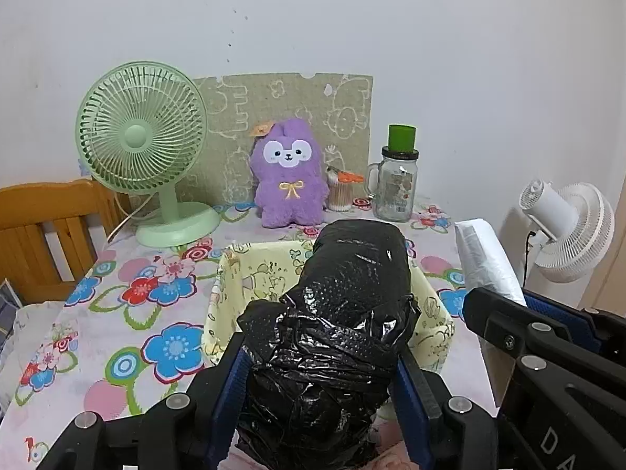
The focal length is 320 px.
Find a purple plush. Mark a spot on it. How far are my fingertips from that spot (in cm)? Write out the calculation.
Where the fingertips would meet: pixel (315, 341), depth ≈ 13.1 cm
Purple plush: pixel (285, 160), depth ≈ 57.8 cm
Ahead = object depth − fingertip depth = 57.8 − 13.1 = 44.7 cm
Right of the fingertips ≈ -5.6 cm
Down from the fingertips ≈ -21.2 cm
Straight-line distance = √(ahead² + right² + down²) = √(44.7² + (-5.6)² + (-21.2)²) = 49.8 cm
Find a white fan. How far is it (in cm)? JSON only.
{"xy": [573, 218], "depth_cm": 62.3}
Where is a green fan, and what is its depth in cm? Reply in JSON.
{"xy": [142, 121], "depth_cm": 38.6}
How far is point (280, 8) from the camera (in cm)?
50.6
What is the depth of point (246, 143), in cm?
64.7
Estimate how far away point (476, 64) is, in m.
0.603
